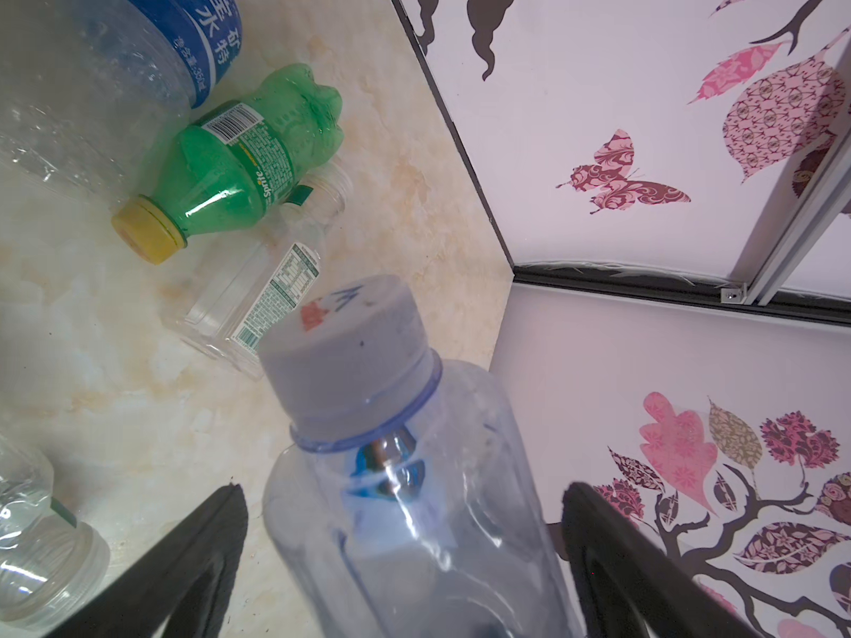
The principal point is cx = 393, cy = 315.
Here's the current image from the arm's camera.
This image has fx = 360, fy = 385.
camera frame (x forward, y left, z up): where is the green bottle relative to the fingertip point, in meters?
[0.106, 0.089, 0.128]
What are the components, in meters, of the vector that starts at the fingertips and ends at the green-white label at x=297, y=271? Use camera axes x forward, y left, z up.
[0.149, 0.070, 0.072]
